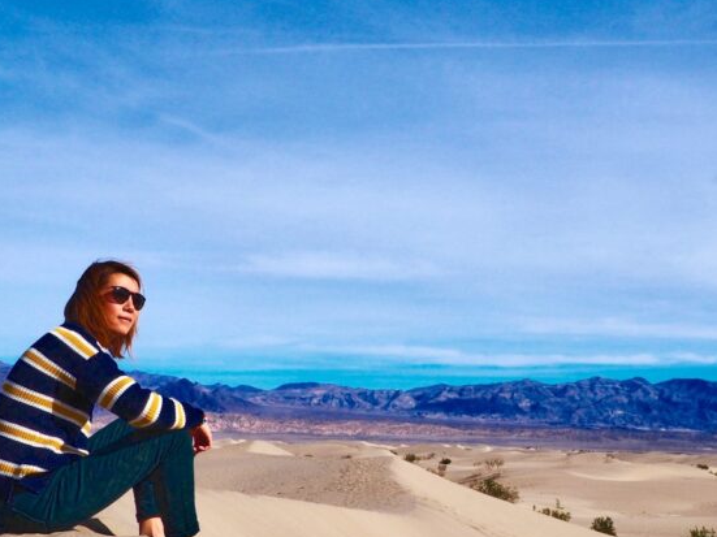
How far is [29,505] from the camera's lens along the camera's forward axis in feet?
14.6

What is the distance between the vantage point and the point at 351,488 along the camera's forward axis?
1435 cm

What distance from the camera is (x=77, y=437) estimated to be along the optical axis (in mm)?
4554

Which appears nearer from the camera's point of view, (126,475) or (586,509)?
(126,475)

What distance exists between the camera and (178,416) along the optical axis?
4352 millimetres

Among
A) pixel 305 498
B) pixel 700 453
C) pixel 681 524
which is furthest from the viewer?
pixel 700 453

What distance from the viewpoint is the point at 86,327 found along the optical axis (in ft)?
15.1

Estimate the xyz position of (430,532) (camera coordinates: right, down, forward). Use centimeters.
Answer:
(80, 297, 1037)

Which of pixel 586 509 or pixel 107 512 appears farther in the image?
pixel 586 509

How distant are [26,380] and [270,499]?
5.45 meters

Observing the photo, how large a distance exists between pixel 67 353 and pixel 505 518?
11.1m

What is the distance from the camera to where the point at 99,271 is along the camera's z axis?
4.71 meters

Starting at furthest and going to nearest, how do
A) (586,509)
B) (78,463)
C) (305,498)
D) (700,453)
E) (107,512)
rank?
1. (700,453)
2. (586,509)
3. (305,498)
4. (107,512)
5. (78,463)

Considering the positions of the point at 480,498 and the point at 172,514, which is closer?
the point at 172,514

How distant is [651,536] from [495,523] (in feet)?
21.4

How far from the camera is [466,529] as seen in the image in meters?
11.2

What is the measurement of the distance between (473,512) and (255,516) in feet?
20.7

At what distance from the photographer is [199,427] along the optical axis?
4.62 metres

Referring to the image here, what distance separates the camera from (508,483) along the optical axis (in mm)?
29646

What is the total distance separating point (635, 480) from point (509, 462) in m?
8.09

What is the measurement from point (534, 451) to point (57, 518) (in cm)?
4714

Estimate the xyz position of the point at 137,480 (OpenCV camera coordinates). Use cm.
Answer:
(-107, 103, 453)

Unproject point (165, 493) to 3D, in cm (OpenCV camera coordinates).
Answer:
(-96, 113, 466)
